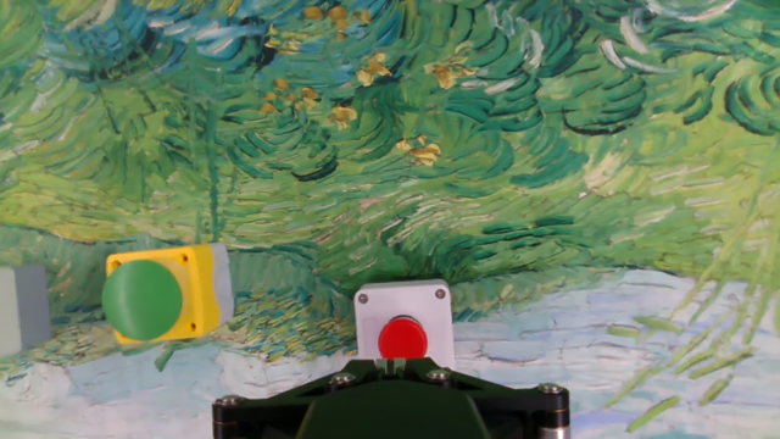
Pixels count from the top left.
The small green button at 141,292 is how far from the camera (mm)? Around 410 mm.
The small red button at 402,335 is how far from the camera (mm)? Around 385 mm.
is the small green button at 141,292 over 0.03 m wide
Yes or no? yes
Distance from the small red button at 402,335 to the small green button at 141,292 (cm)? It comes to 19.7 cm.
